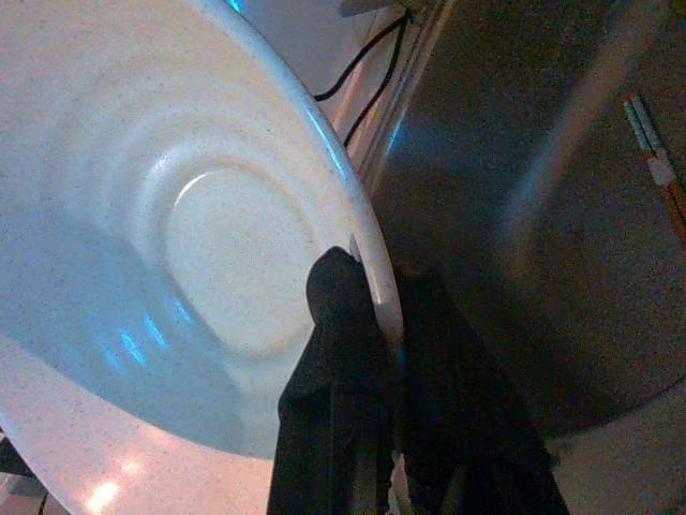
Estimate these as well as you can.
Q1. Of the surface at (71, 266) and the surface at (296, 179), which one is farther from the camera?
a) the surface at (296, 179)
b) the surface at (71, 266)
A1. b

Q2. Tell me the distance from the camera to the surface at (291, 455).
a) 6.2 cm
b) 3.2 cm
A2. a

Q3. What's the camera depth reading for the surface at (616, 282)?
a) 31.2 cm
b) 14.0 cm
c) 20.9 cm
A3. a

